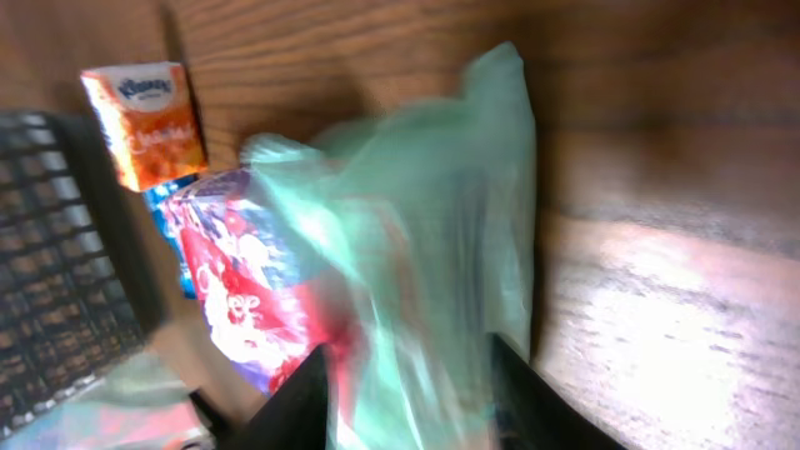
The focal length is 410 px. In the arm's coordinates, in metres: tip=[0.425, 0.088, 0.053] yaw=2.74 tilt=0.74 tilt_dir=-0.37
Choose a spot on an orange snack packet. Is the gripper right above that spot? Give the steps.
Orange snack packet: pixel (140, 100)
Going straight down, the gripper lands at: (506, 280)
Gap right in the image: about -0.234 m
Gap up in the image: about 0.033 m
Image right, in the arm's axes = (cos(yaw), sin(yaw)) = (cos(2.74), sin(2.74)) = (-0.920, 0.391)
Image up, in the arm's axes = (-sin(yaw), cos(yaw)) = (-0.391, -0.920)
Move = gap right * image right + gap up * image up = -0.234 * (-0.920, 0.391) + 0.033 * (-0.391, -0.920) = (0.202, -0.122) m
Target = tip + move = (0.425, 0.088) + (0.202, -0.122) = (0.627, -0.034) m
Distance to move = sqrt(0.202^2 + (-0.122)^2) = 0.236 m
Lined up (within 0.02 m)? 0.236 >= 0.02, so no
